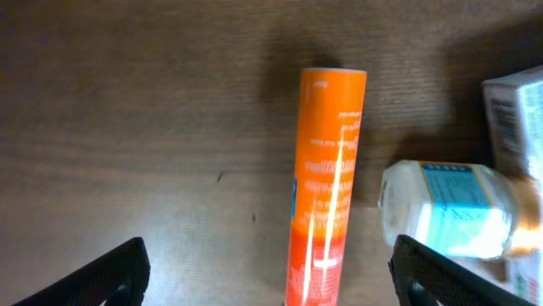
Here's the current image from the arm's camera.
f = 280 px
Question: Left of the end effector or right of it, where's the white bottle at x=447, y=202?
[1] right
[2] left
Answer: 1

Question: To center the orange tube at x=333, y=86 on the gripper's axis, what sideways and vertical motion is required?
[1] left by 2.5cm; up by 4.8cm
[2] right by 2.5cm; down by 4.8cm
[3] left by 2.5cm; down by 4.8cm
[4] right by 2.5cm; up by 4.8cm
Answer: 4

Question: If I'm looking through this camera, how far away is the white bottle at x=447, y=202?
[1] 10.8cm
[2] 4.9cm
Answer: 1

